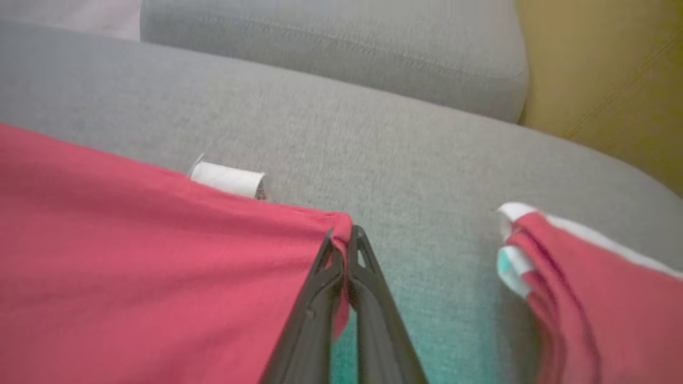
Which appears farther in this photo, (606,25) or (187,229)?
(606,25)

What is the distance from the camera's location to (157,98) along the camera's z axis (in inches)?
6.77

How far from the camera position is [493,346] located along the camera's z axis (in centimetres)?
11.9

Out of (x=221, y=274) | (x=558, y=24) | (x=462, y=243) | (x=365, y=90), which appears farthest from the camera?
(x=558, y=24)

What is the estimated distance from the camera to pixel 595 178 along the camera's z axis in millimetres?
206

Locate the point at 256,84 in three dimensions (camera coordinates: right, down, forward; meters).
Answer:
(-0.065, -0.097, 0.197)

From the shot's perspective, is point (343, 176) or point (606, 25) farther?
point (606, 25)

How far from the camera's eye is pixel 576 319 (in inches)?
3.09

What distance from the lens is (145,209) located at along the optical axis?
12.1 cm

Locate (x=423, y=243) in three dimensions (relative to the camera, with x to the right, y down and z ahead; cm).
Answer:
(4.4, 1.6, 14.1)

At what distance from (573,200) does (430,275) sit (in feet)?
0.446

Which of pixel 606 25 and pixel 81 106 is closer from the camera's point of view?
pixel 81 106

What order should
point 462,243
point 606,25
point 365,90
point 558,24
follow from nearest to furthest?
1. point 462,243
2. point 365,90
3. point 606,25
4. point 558,24

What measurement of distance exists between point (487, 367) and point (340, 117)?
0.555 ft

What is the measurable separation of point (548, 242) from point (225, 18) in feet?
1.286

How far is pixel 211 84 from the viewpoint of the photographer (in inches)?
7.47

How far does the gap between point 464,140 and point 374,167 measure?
0.274ft

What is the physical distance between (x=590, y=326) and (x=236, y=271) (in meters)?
0.128

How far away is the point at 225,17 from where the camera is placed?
1.016 ft

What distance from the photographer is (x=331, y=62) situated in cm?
31.8

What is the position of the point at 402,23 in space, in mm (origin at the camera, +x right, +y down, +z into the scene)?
(73, -227, 309)

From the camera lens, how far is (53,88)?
16.5cm

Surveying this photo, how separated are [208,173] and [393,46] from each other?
0.279m
